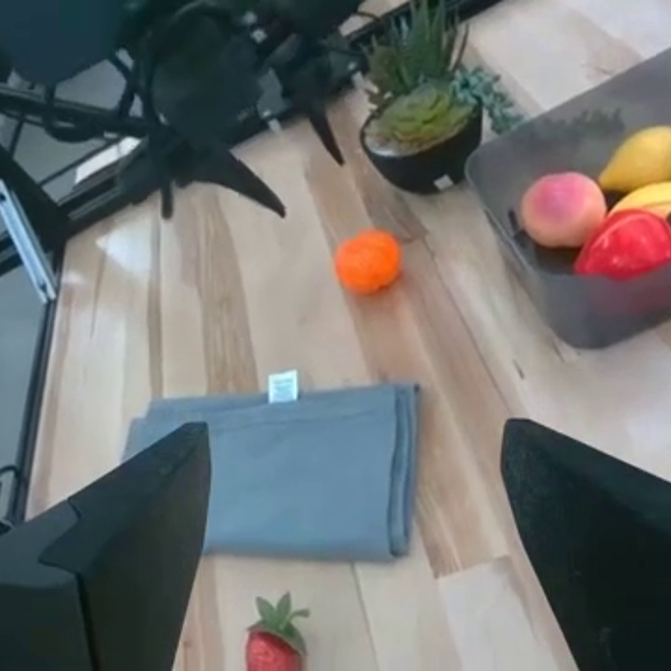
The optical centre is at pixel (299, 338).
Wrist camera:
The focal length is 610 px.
Estimate the camera-relative 3D coordinates of the small potted spiky plant. Units: millimeters. Axes: x forward, y left, z up.
469, -92, 173
Relative to the point where the closed fingertips meet, find the position of the lemon along the camera axes x forward, y left, z up. Give the answer in millimeters.
282, -217, 138
